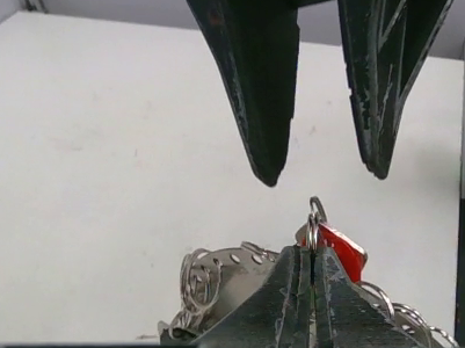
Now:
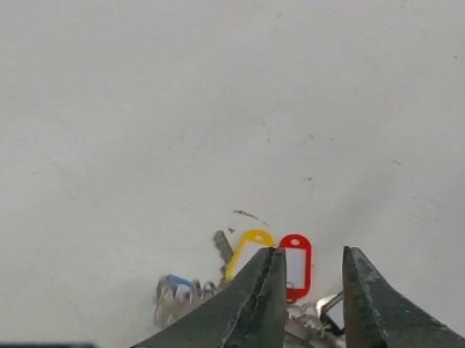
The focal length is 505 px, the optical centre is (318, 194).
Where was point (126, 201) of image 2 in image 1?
out of view
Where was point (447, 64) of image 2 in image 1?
[290, 147]
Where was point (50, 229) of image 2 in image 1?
out of view
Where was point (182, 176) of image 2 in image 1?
[82, 323]
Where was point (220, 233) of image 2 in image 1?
out of view
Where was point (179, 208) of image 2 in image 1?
out of view
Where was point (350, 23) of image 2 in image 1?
[200, 140]
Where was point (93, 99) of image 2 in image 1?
out of view
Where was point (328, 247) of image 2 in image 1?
hidden
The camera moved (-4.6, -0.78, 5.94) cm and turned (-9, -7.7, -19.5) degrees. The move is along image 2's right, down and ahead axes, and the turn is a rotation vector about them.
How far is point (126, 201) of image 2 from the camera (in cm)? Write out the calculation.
Same point in image 1: out of view, so can't triangulate
Estimated depth ≈ 34.7 cm
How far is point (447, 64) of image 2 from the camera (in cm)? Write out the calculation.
Same point in image 1: (290, 147)
Lens distortion: small
With the camera's turn undone = (290, 147) rotated by (9, 7.7, 19.5) degrees = (389, 71)
Shift in x = 389 - 447 = -58 px
Pixels from centre = 389 - 318 = 71 px
Depth = (focal length × move right - pixels from centre × move ahead) / shift = (505 × (-4.6) - 71 × 5.94) / (-58) = (-2323 - 421.74) / (-58) = -2744.74 / (-58) = 47.3 cm
